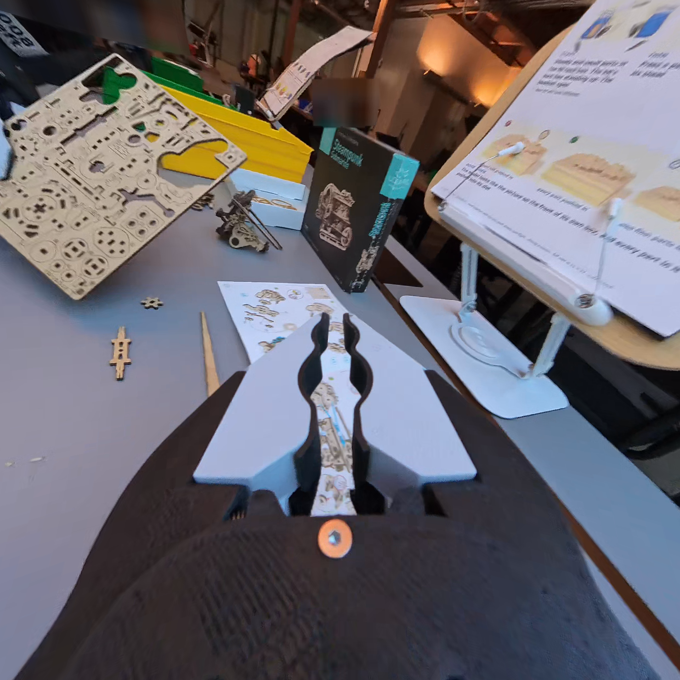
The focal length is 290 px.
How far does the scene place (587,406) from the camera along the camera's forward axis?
1014 millimetres

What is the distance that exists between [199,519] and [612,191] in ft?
1.148

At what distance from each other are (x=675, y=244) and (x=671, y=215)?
2.5 centimetres

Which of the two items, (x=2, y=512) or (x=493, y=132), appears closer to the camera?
(x=2, y=512)

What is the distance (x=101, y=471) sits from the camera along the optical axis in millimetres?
154

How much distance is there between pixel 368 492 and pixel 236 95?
4.602 feet

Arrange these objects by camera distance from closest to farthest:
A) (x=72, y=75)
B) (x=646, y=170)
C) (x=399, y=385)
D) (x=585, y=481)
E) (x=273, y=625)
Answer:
(x=273, y=625) → (x=399, y=385) → (x=646, y=170) → (x=585, y=481) → (x=72, y=75)

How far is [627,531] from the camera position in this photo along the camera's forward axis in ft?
0.810

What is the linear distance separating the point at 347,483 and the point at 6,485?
178 millimetres

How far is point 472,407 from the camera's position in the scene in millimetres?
82

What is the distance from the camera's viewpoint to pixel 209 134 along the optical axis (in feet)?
0.827

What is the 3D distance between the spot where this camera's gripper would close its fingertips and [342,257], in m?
0.264

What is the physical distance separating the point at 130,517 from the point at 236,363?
0.190 meters

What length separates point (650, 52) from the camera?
0.796 feet

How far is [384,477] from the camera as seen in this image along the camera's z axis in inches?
2.74

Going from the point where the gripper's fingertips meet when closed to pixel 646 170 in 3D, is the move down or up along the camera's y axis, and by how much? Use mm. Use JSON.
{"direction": "up", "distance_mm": 120}

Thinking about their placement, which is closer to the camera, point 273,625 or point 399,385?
point 273,625

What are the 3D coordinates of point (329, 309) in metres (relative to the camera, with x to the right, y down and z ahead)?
(-0.012, -0.037, 0.348)

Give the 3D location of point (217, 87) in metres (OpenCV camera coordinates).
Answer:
(-0.684, -1.414, 1.598)

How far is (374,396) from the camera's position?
8.5 centimetres

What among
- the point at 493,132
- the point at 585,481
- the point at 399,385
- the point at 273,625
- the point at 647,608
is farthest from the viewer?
the point at 493,132

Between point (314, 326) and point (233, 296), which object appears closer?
point (314, 326)

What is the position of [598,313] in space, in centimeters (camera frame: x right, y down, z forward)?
(19.4, -2.0, 21.4)

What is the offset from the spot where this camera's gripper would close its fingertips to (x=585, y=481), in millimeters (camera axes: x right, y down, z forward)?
(240, 150, 123)

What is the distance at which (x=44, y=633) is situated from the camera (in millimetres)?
110

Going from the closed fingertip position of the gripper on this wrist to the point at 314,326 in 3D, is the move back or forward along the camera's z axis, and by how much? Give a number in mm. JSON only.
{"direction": "back", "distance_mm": 33}

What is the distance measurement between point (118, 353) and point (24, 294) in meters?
0.096
